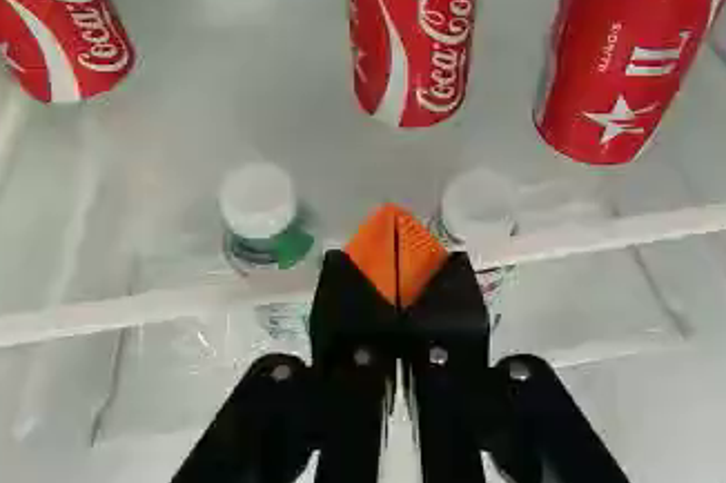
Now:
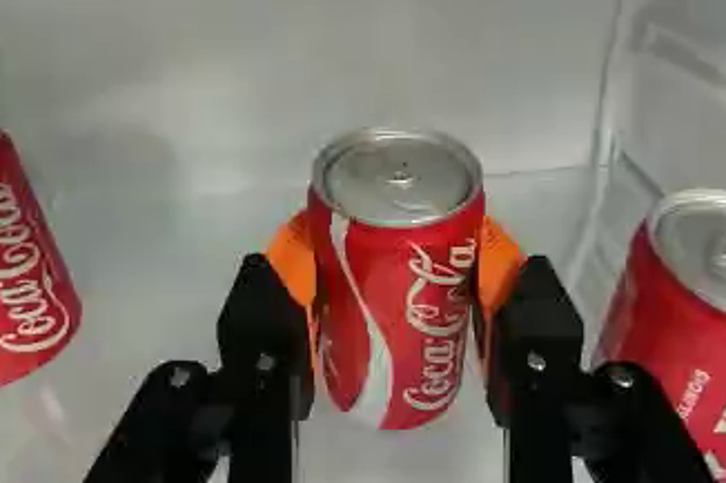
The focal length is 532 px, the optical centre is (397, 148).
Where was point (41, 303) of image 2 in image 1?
[104, 32]
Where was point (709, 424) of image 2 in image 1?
[620, 69]
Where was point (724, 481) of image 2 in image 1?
[632, 122]
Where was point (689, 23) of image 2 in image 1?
out of view
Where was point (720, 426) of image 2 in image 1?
[628, 69]
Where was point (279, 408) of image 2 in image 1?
on the gripper
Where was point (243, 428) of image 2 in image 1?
on the gripper
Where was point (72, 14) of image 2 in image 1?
out of view
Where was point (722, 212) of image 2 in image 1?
out of view
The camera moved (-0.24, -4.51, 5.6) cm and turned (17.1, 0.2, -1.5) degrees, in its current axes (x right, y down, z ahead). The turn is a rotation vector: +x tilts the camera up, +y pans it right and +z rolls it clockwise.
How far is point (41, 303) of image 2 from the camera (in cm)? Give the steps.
In image 1: (104, 32)
Lens distortion: small
With the camera's turn undone = (104, 32) rotated by (-17.1, -0.2, 1.5) degrees = (109, 185)
Disparity in y = 185 - 303 = -118 px
Pixels from centre = 185 - 148 = 37 px
Depth = (focal length · move down - pixels from centre · move ahead) / disparity = (532 · (-4.51) - 37 · 5.6) / (-118) = (-2399.32 - 207.2) / (-118) = -2606.52 / (-118) = 22.1 cm
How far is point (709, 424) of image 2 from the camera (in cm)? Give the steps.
In image 1: (620, 69)
Lens distortion: small
With the camera's turn undone = (620, 69) rotated by (-17.1, -0.2, 1.5) degrees = (618, 235)
Disparity in y = 235 - 424 = -189 px
Pixels from centre = 235 - 148 = 87 px
Depth = (focal length · move down - pixels from centre · move ahead) / disparity = (532 · (-4.51) - 87 · 5.6) / (-189) = (-2399.32 - 487.2) / (-189) = -2886.52 / (-189) = 15.3 cm
